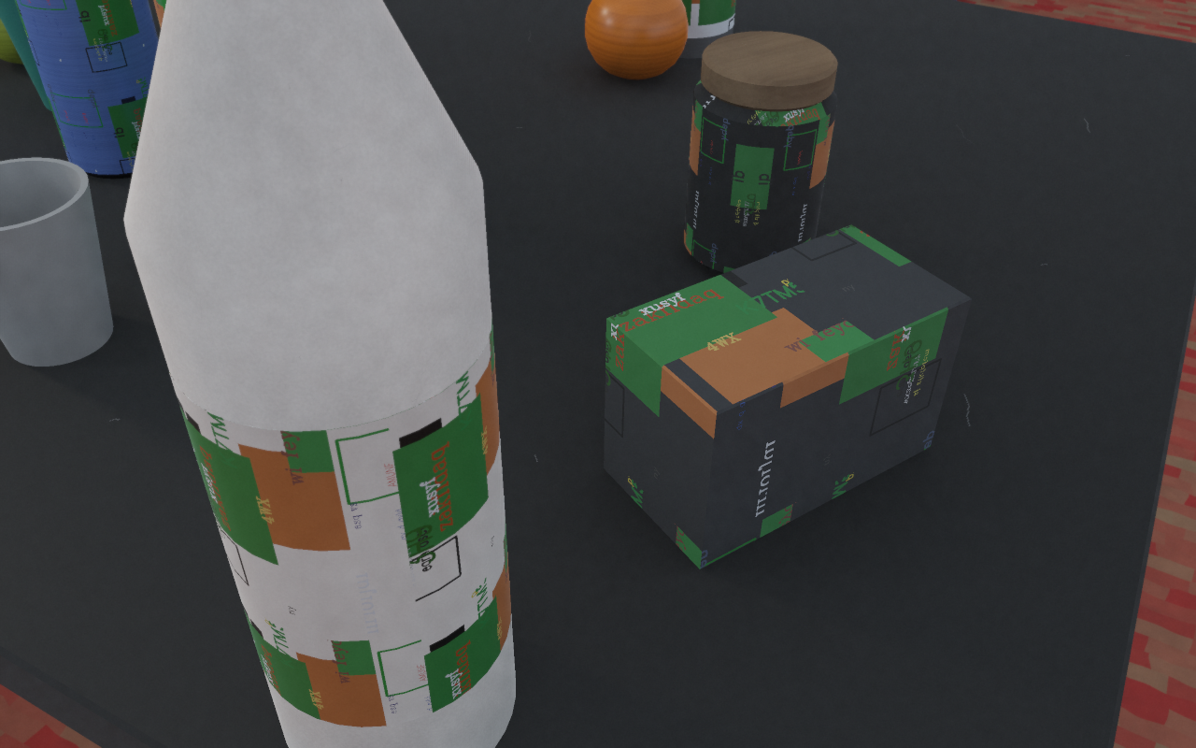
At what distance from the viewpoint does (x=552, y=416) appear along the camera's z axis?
455mm

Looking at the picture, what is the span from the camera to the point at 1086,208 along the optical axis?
60.0cm

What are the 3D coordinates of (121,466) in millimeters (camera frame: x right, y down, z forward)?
(-195, 38, 428)

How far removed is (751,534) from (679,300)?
92 mm

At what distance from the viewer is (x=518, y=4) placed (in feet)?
2.785

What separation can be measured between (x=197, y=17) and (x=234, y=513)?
115mm

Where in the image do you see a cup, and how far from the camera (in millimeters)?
[49, 264], 445 millimeters

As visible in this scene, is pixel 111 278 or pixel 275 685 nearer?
pixel 275 685

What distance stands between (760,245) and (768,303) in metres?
0.136

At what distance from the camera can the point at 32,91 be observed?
27.95 inches

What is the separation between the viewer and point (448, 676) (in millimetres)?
290

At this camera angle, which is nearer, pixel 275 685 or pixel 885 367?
pixel 275 685

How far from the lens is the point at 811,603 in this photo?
0.377m

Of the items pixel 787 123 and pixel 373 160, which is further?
pixel 787 123

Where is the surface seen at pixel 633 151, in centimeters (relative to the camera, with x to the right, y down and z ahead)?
(2.2, -13.7, 64.9)

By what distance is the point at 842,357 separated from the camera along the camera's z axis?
14.35 inches

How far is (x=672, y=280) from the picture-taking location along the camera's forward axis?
53.8 cm

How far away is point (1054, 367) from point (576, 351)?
0.221 metres
